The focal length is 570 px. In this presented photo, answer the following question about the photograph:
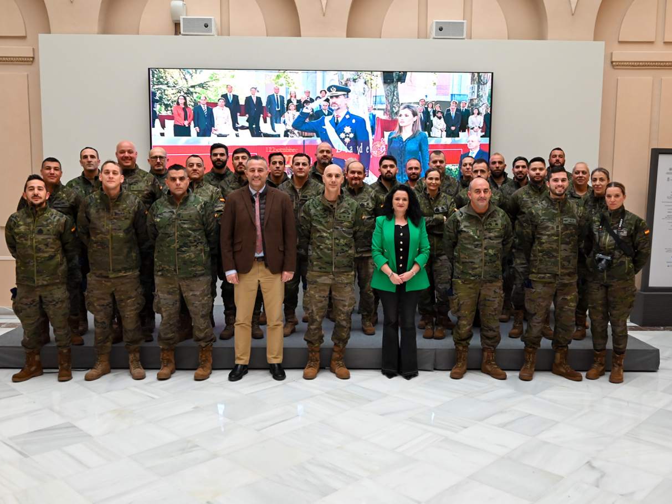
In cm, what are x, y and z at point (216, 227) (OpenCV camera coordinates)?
(-103, -21, 487)

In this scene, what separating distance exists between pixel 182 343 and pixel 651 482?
147 inches

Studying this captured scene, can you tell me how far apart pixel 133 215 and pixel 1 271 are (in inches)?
158

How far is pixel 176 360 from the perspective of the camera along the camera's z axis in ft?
16.6

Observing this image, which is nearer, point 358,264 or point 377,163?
point 358,264

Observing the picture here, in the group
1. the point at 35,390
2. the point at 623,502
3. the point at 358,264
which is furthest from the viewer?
the point at 358,264

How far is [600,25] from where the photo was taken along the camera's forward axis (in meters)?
7.68

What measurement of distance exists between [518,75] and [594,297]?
3.72 m

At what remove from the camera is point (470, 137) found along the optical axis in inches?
289

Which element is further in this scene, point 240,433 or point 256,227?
point 256,227

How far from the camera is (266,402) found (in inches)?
170

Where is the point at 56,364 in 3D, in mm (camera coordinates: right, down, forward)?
(-2536, 1017, 5112)

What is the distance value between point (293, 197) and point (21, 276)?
2.47 metres

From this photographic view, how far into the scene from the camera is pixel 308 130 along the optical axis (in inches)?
286

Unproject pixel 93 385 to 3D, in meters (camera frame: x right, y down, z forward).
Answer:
(-2.02, 1.11, 4.69)

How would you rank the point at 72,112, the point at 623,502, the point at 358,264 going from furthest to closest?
1. the point at 72,112
2. the point at 358,264
3. the point at 623,502

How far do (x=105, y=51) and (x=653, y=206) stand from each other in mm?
7099

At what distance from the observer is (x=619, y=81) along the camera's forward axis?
25.1 ft

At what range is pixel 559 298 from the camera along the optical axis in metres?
4.82

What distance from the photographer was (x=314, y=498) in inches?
117

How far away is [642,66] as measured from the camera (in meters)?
7.68

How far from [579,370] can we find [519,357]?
0.56 metres

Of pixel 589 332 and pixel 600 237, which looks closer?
pixel 600 237
